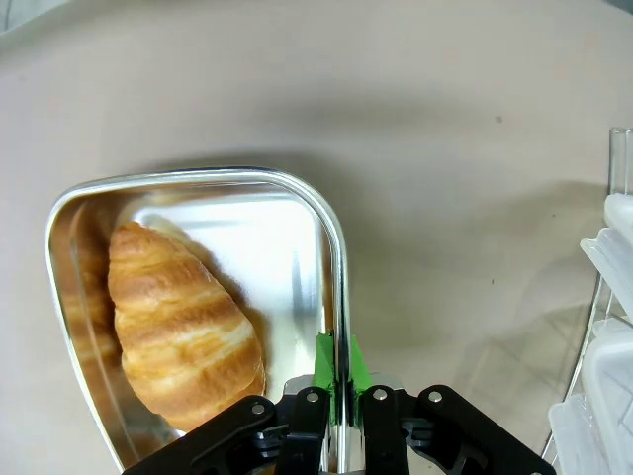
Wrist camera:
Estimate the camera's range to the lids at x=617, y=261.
0.093 meters
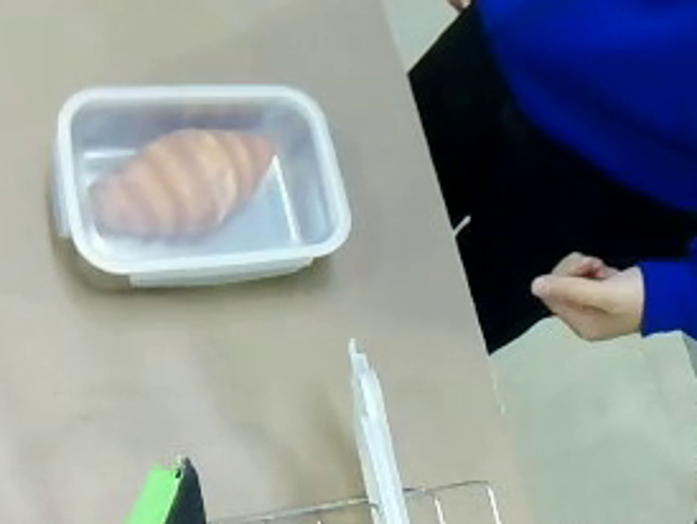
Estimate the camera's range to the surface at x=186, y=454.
0.583 meters
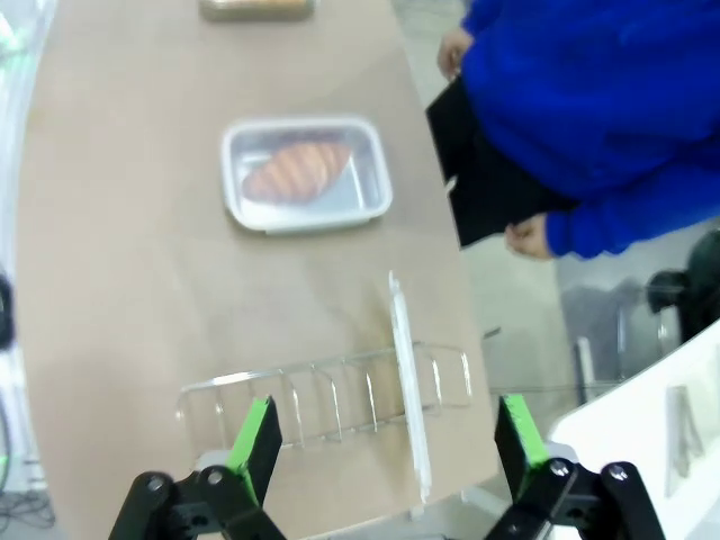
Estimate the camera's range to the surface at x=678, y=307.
1.503 meters
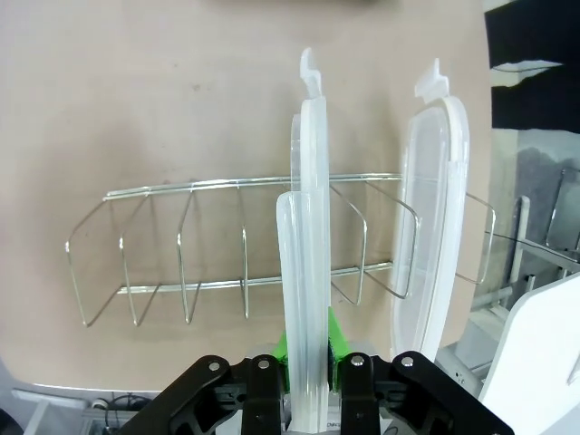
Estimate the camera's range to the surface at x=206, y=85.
0.245 meters
